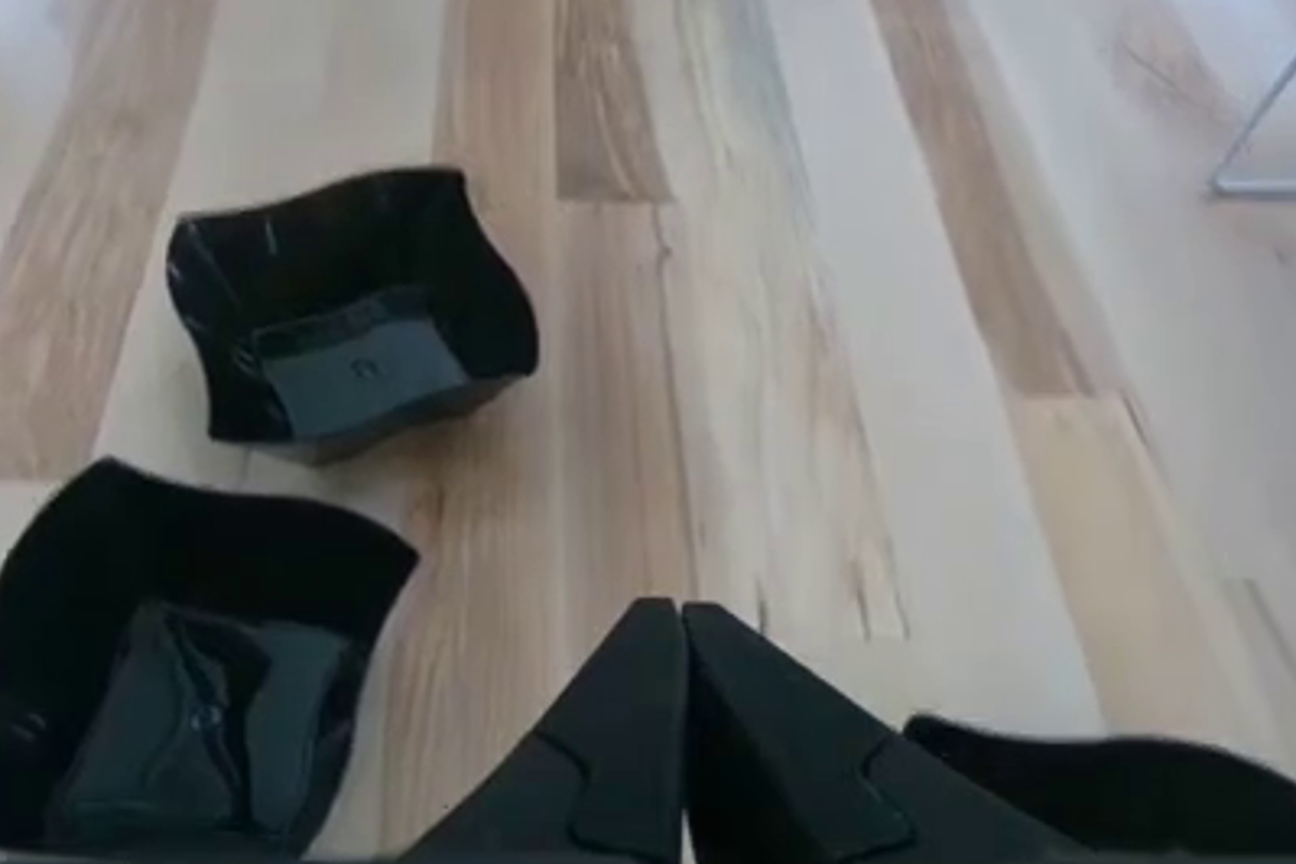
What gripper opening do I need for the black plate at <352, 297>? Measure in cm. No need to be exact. Roughly 9 cm
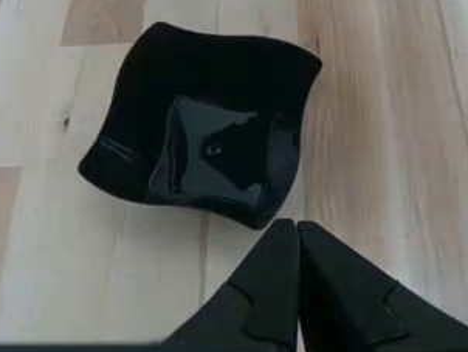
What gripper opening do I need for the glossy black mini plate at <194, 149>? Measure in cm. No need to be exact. Roughly 9 cm
